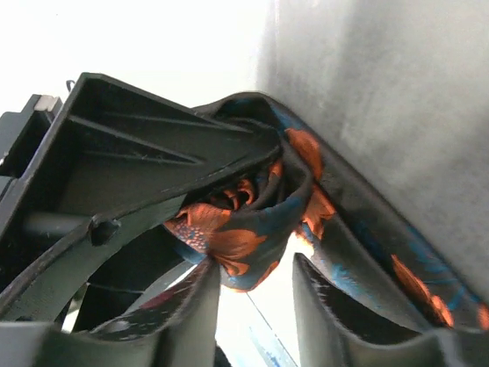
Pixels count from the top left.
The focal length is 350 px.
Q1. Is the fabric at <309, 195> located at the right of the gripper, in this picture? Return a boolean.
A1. True

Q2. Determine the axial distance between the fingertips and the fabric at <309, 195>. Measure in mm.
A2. 11

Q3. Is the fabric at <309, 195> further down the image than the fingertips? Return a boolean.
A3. False

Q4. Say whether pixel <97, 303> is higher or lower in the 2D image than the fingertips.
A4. Lower

